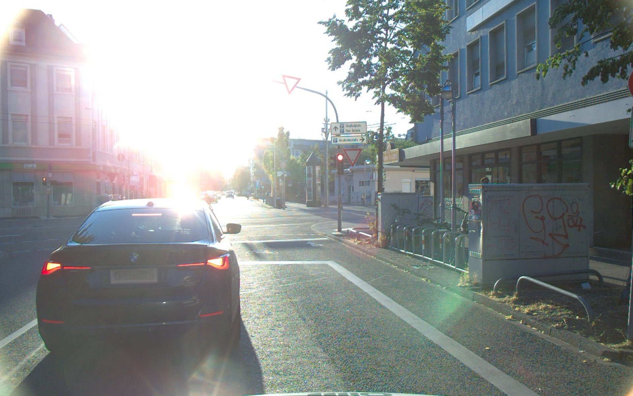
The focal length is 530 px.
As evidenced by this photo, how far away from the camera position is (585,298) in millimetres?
6722

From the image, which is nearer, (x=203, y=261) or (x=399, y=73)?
(x=203, y=261)

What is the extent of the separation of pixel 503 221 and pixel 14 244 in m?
16.9

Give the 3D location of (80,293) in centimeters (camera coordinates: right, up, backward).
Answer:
(-202, -79, -445)

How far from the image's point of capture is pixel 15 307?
7.56m

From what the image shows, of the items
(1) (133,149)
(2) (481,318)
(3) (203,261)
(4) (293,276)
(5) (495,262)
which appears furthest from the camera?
(1) (133,149)

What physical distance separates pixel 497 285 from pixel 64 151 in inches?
1510

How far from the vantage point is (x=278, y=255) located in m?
13.7

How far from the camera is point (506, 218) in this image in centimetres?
889

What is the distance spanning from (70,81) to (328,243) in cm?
3136

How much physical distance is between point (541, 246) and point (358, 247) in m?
7.21

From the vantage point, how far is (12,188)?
124 feet

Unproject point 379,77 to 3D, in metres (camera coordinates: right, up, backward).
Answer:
(1.77, 3.45, -16.40)

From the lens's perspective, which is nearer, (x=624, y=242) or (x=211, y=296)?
(x=211, y=296)

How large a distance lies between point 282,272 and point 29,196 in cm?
3436

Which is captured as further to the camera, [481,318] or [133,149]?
[133,149]

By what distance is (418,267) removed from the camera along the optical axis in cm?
1111

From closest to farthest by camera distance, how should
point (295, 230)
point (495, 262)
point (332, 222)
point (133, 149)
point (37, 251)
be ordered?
point (495, 262), point (37, 251), point (295, 230), point (332, 222), point (133, 149)

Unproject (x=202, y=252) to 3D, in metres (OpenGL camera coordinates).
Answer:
(-1.04, -0.48, -4.64)

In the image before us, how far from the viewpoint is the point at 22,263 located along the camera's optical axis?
516 inches

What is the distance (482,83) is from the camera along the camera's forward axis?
19.3 m

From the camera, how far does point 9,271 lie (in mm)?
11556

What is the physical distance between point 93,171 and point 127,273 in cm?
4004
